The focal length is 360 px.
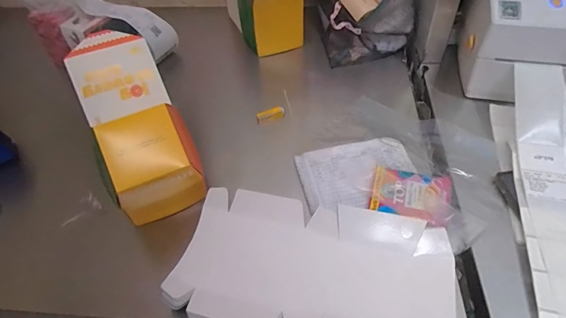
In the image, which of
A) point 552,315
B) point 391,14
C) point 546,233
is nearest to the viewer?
point 552,315

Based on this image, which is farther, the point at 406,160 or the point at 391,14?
the point at 391,14

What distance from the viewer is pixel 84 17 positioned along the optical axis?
72.8 cm

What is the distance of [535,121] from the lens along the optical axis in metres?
0.51

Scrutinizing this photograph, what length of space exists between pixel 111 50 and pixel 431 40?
21.29 inches

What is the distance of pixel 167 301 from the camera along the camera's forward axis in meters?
0.41

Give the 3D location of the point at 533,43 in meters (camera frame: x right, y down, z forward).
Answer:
(0.350, -0.162, 0.504)

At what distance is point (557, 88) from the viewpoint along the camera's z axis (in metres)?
0.52

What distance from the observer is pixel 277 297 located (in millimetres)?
433

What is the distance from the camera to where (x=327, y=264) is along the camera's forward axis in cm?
44.7

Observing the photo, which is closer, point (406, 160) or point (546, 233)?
point (546, 233)

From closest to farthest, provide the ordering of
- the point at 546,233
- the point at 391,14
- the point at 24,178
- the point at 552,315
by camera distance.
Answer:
the point at 552,315
the point at 546,233
the point at 24,178
the point at 391,14

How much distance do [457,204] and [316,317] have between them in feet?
0.77

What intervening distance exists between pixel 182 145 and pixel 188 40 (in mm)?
526

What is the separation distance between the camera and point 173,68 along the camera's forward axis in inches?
32.58

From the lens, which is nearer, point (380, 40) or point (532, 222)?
point (532, 222)

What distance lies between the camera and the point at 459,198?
485 mm

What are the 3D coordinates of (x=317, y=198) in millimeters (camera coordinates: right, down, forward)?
(49, 55, 512)

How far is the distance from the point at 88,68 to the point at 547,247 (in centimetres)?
61.3

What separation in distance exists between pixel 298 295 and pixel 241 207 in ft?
0.45

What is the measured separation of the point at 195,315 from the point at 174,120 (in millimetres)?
237

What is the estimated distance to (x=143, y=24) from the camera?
2.518ft

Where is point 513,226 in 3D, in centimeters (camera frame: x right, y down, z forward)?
(28.3, 8.2, 44.2)
